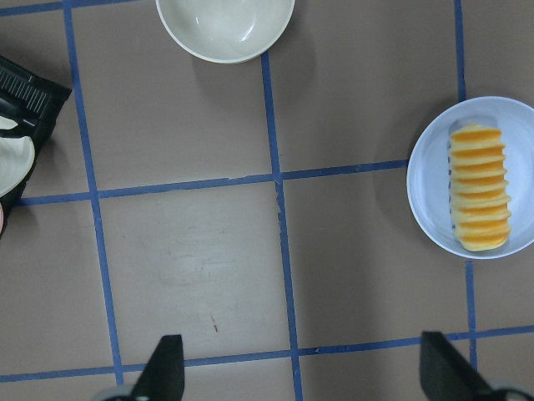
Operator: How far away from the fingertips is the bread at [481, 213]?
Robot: 386 mm
